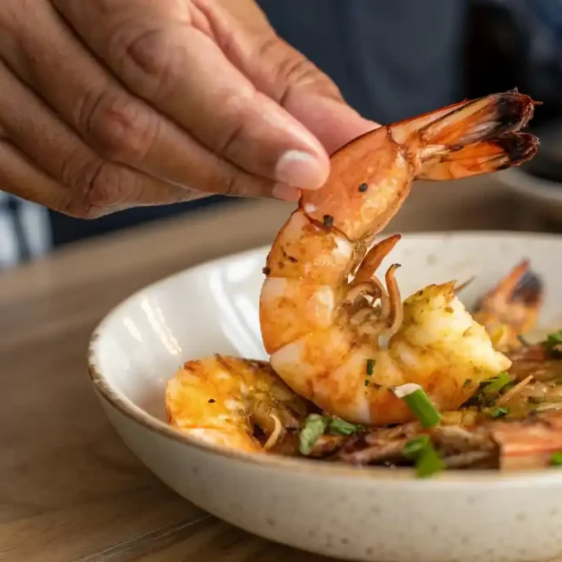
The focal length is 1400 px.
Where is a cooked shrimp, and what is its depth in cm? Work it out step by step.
Location: (365, 308)
Edge pixels: (325, 410), (457, 104)
Apparent span = sqrt((457 - 325)^2 + (410 - 104)^2) = 333 px
Physical span: about 8.2 cm
Distance = focal length * physical span / apparent span = 1400 * 8.2 / 333 = 34.5 cm
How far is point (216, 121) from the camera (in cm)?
33.3
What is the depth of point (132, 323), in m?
0.38
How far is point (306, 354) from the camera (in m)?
0.34
